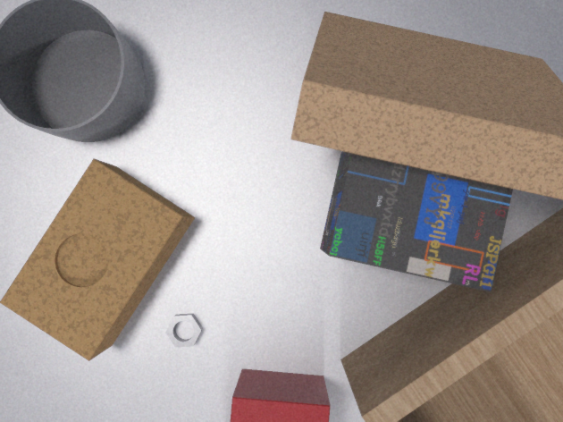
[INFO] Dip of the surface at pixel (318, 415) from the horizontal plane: 0°
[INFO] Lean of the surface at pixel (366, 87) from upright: 28°
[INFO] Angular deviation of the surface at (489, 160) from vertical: 62°
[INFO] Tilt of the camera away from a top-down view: 1°
